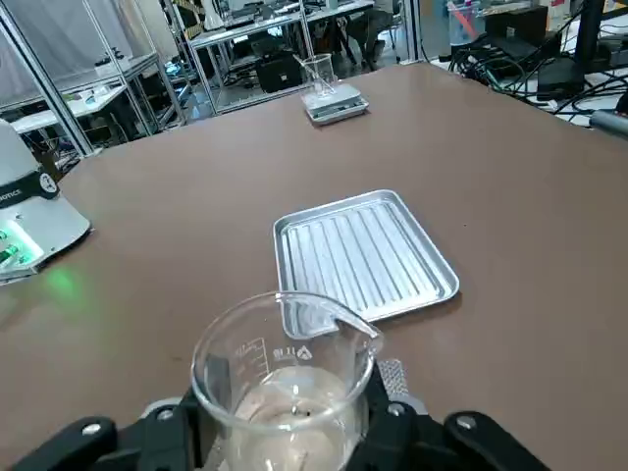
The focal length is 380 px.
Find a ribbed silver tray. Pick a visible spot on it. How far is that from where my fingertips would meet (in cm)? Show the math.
Where the fingertips would meet: pixel (294, 370), depth ≈ 15.6 cm
Ribbed silver tray: pixel (358, 250), depth ≈ 50.5 cm
Ahead = object depth − fingertip depth = 50.5 − 15.6 = 34.9 cm
Right of the fingertips ≈ 6.6 cm
Down from the fingertips ≈ -3.7 cm
Distance = √(ahead² + right² + down²) = √(34.9² + 6.6² + (-3.7)²) = 35.7 cm
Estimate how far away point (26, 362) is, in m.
0.49
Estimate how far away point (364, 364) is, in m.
0.13
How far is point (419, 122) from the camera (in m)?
0.83
